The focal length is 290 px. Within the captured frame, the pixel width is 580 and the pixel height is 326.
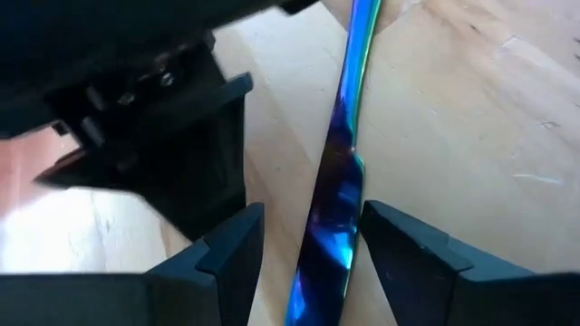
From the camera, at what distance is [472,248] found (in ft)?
0.22

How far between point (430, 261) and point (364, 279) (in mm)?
43

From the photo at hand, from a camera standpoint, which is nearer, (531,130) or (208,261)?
(208,261)

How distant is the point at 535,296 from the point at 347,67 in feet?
0.36

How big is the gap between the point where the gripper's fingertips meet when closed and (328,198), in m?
0.01

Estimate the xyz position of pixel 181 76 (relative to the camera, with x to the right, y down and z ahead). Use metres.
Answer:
(-0.031, -0.025, 0.083)

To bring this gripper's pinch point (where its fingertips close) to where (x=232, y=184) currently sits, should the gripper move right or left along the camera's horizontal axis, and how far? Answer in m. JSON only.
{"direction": "left", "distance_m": 0.033}

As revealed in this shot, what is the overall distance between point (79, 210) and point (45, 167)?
0.223 ft

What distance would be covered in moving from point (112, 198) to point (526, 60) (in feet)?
0.70

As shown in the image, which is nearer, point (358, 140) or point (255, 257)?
point (255, 257)

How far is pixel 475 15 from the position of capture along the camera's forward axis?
11.5 cm

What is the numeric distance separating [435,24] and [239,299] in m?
0.13

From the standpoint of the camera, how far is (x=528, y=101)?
0.10 metres

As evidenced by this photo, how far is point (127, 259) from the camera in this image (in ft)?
0.52

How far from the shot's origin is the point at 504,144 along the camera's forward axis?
0.10 m

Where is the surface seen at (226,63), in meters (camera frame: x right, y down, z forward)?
(-0.038, -0.059, 0.169)

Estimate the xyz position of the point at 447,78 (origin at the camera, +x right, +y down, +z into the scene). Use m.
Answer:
(0.060, -0.034, 0.112)

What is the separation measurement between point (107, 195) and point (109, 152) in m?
0.12

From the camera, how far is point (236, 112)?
0.10 metres

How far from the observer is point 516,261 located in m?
0.09

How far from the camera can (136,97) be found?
0.08 m

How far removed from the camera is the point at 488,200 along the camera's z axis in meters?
0.10

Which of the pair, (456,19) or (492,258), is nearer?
(492,258)

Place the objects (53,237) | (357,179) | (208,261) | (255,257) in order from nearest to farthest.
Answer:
(208,261) < (255,257) < (357,179) < (53,237)

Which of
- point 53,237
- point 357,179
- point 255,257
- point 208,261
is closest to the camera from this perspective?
point 208,261

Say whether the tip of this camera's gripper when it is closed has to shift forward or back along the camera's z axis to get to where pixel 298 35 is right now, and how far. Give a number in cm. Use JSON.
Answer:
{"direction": "forward", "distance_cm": 4.2}

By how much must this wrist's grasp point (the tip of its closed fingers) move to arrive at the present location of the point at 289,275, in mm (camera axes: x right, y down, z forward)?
(-11, 25, 7)
